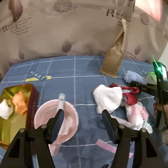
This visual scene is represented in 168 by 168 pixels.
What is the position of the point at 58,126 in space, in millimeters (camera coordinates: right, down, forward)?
(-31, 50, 81)

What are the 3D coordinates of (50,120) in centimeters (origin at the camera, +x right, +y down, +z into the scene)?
(-4.0, 4.3, 8.0)

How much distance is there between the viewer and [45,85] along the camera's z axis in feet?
0.943

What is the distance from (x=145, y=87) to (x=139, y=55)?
388 millimetres

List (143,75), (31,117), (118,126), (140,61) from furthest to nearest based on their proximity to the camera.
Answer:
(140,61)
(143,75)
(31,117)
(118,126)

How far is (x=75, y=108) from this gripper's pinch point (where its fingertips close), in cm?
11.5

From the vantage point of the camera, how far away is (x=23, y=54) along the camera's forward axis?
0.354 m

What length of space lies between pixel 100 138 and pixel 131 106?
0.132 m

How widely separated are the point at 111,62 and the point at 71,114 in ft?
0.782

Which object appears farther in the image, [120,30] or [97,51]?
[97,51]

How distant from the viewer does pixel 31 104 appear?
0.194 m

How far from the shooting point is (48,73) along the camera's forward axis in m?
0.330

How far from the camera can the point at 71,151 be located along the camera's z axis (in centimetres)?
14.9

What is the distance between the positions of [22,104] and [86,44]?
0.395 metres

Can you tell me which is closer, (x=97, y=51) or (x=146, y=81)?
(x=146, y=81)

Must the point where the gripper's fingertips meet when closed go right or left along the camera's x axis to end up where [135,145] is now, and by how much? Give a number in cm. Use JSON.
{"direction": "right", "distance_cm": 5.8}

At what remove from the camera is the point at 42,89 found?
27.6 cm

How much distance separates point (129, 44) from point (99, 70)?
0.900ft

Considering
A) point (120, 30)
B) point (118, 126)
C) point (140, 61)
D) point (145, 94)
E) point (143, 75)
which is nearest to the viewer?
point (118, 126)

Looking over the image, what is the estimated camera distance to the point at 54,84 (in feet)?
0.960

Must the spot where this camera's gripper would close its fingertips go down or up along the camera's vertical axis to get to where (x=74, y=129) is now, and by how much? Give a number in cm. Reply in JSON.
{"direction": "down", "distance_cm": 4.3}

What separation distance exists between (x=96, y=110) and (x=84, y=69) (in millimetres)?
195

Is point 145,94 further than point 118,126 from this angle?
Yes

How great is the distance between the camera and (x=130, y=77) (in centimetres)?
28.1

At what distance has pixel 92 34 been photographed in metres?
0.341

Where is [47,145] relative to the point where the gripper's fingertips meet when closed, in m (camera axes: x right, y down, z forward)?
(-0.029, 0.009, -0.081)

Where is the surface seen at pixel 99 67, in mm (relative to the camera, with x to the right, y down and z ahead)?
(74, -82, 371)
